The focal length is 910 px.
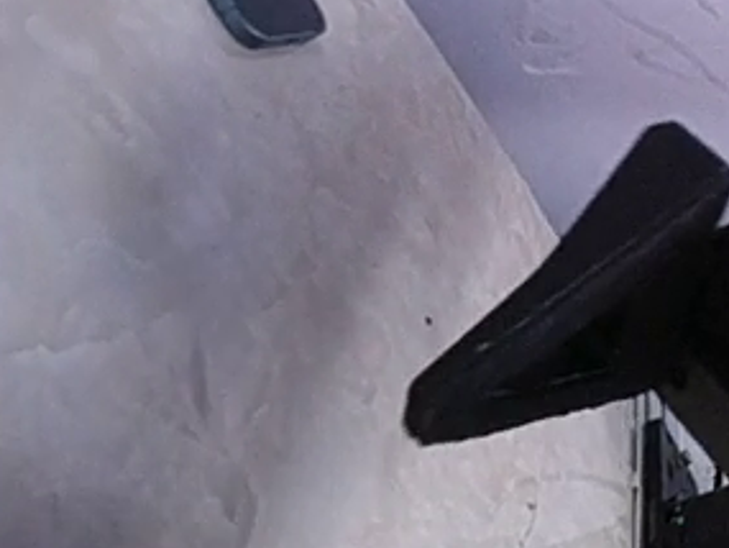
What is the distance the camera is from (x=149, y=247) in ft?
0.719

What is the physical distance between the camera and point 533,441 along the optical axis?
37.8 centimetres

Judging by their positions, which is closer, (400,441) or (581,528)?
(400,441)

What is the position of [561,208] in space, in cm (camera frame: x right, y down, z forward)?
(13.9, -4.7, 63.0)

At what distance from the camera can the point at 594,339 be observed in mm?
176

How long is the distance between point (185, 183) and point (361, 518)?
105mm

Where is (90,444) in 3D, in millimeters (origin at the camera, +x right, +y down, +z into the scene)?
(-55, 34, 175)

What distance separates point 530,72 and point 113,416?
469 mm

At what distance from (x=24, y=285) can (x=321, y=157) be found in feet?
0.525

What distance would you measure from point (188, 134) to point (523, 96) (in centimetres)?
38.6

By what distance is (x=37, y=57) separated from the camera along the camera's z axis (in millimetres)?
215

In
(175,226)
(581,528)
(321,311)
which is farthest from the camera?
(581,528)

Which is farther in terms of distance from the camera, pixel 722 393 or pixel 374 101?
pixel 374 101

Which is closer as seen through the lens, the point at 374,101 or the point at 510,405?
the point at 510,405

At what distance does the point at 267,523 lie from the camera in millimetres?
210

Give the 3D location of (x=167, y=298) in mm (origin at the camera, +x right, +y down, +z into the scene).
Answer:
(-48, 6, 217)

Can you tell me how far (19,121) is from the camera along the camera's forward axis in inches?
7.85

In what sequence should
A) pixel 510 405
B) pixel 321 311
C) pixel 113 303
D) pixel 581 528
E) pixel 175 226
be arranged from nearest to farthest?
1. pixel 510 405
2. pixel 113 303
3. pixel 175 226
4. pixel 321 311
5. pixel 581 528

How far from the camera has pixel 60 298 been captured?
0.186 meters

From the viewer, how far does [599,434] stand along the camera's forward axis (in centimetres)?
46.1

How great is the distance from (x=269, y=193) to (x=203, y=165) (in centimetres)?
3.1

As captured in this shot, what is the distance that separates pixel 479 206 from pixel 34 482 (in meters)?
0.324

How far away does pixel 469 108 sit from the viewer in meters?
0.517
